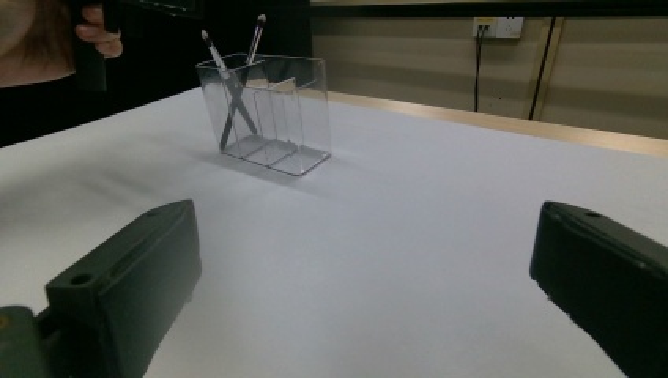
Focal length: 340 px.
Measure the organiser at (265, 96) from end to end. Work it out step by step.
Actual size ≈ 12.1 cm
Edges: (259, 55), (268, 165)
Size in the image = √((268 − 259)² + (165 − 55)²) = 110 px
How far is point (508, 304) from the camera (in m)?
0.195
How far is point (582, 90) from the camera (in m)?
1.224
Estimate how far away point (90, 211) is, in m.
0.314
